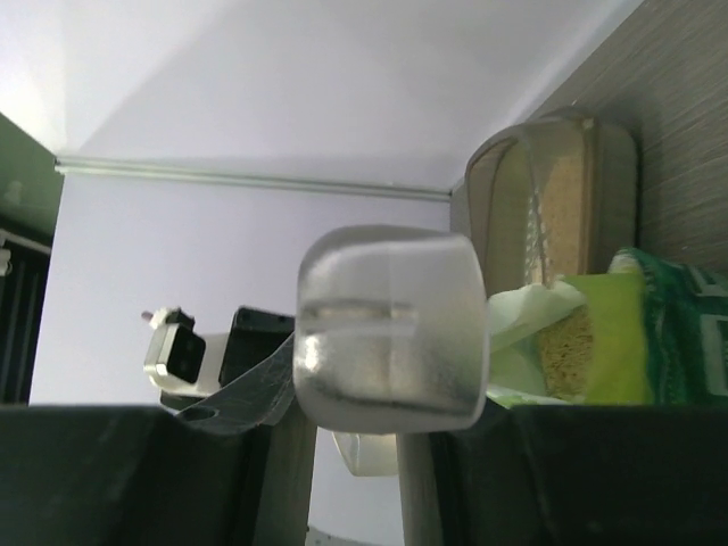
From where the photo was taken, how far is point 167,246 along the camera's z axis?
105.2 cm

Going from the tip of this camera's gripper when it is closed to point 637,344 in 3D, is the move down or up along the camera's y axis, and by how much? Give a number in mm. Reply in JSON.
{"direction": "down", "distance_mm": 22}

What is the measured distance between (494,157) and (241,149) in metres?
0.569

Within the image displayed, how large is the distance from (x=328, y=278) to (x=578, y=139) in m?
0.436

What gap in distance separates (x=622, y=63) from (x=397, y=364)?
0.558 meters

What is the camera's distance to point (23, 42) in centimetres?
63.5

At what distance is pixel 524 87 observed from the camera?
688 mm

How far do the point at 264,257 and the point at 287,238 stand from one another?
0.237ft

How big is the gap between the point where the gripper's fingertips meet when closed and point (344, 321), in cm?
8.2

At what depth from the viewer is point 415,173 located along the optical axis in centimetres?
104.9

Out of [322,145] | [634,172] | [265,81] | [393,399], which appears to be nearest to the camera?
[393,399]

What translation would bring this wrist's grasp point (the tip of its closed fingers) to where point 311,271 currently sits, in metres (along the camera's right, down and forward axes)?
(-0.006, -0.018, -0.078)

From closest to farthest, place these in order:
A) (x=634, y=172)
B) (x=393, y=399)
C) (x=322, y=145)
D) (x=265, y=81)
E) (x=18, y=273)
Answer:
(x=393, y=399) < (x=634, y=172) < (x=265, y=81) < (x=322, y=145) < (x=18, y=273)

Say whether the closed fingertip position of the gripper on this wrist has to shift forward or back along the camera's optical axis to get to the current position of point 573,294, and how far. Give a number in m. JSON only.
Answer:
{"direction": "forward", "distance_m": 0.098}

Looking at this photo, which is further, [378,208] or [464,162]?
[378,208]

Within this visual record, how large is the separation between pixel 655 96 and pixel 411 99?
387 millimetres

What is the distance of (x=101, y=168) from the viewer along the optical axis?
1044 millimetres

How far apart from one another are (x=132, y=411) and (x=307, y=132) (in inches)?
34.92

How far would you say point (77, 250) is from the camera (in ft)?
3.372

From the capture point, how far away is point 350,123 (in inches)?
32.49

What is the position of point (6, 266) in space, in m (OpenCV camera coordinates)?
(-1.958, -0.033, 2.399)

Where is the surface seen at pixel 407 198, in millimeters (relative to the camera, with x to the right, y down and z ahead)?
(107, -190, 1141)

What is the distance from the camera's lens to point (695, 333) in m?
0.257

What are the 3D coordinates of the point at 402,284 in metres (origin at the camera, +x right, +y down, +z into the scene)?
(0.006, 0.002, 0.069)

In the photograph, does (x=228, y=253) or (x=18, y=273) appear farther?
(x=18, y=273)

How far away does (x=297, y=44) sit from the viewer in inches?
24.15

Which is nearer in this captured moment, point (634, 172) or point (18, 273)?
point (634, 172)
